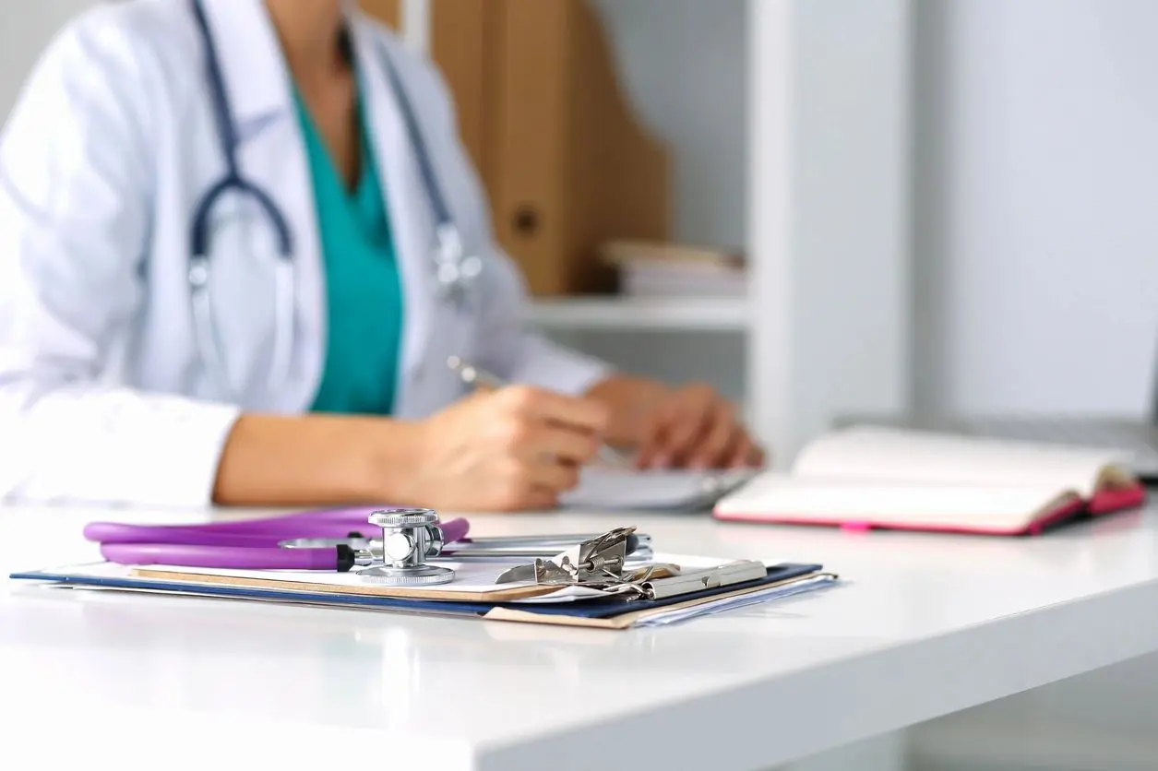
Compute the depth of the white paper at pixel (x=459, y=584) in camera coordinates. [metres] No need to be exact.
0.9

Compute the depth of the purple stethoscope at pixel (x=326, y=544) in camera coordinates. [metres] No need to be exact.
1.0

Compute the depth of the blue folder at pixel (x=432, y=609) in camera coordinates. [metres] No need to be exact.
0.9

Compute the depth of the pink notebook cover at pixel (x=1036, y=526) in camera coordinates. [metres] No need to be exact.
1.3

Compute the depth of the open notebook at pixel (x=936, y=483) in camera coordinates. [metres] No need to be exact.
1.3

